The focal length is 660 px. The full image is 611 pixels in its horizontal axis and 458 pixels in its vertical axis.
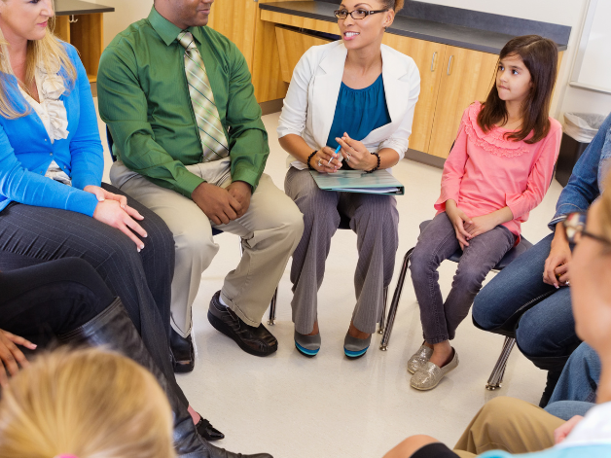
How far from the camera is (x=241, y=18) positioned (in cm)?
445

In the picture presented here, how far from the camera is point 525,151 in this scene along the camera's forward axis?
2196 millimetres

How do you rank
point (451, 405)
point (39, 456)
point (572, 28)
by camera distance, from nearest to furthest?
point (39, 456), point (451, 405), point (572, 28)

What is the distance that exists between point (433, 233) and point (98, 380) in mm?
1623

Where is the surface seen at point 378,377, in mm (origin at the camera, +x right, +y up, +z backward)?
(241, -492, -2204)

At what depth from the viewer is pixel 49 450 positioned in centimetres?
63

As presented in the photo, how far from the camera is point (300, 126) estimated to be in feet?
7.91

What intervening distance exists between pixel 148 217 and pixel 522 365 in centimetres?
141

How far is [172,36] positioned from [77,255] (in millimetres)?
848

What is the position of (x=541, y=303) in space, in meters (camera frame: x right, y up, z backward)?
(0.63, -0.20, -1.82)

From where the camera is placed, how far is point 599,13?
3793 mm

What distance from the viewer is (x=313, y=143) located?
241 cm

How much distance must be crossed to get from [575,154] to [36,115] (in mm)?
3049

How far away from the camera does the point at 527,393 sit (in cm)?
224

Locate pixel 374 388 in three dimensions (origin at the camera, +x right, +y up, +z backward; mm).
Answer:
(219, -514, -2148)

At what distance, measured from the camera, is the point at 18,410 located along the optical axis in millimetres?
656

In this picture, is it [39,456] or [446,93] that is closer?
[39,456]

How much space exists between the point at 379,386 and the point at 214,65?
121cm

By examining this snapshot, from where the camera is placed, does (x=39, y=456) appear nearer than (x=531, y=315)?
Yes

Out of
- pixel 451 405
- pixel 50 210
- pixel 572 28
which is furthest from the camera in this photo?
pixel 572 28

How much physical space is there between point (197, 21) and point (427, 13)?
8.45 ft

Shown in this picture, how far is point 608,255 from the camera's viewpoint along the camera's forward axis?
80cm

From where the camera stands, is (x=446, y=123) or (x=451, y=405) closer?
(x=451, y=405)
